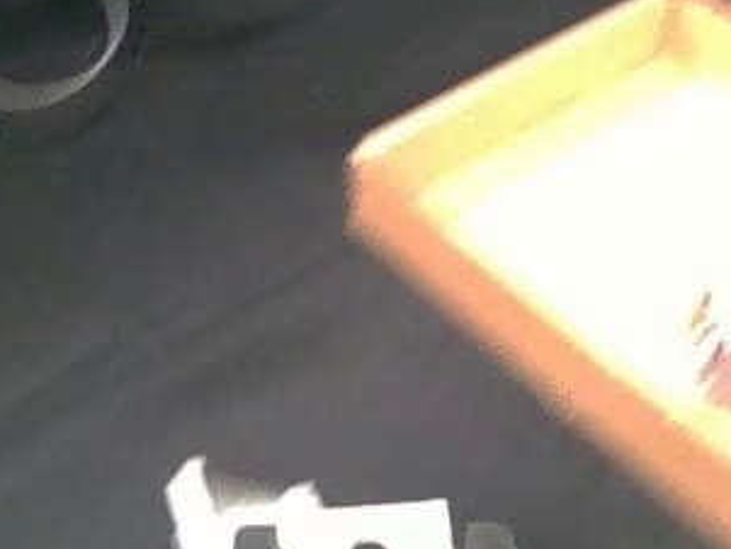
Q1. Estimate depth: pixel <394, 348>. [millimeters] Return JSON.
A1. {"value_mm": 354}

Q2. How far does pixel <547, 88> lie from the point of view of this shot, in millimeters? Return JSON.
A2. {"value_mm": 432}

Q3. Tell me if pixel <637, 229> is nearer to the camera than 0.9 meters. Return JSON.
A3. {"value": true}

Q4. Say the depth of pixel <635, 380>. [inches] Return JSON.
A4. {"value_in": 12.0}

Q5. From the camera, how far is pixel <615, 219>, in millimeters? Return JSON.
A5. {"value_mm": 403}

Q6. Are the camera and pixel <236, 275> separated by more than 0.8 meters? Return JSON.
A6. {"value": false}

